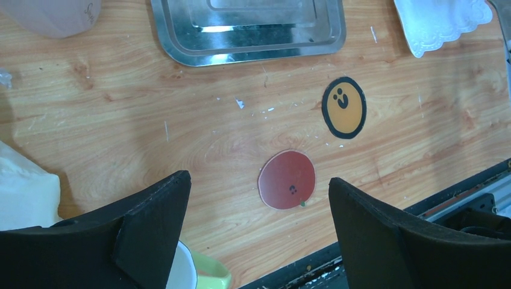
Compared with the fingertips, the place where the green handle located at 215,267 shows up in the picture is lower.
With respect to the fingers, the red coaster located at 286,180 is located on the right.
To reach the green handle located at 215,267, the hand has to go left.
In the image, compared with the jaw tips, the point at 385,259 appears lower.
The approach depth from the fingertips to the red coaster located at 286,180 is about 10.9 centimetres.
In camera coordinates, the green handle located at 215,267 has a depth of 23.6 centimetres.
